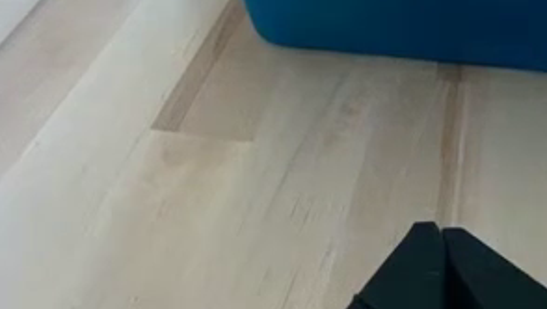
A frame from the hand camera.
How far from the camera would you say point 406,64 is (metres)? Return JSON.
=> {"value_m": 0.259}
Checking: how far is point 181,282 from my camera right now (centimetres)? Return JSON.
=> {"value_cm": 20.5}
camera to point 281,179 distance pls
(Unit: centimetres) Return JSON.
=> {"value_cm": 22.6}
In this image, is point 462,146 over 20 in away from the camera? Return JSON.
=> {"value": false}
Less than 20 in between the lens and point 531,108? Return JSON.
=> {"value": true}
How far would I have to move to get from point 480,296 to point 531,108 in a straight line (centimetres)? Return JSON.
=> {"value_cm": 17.8}
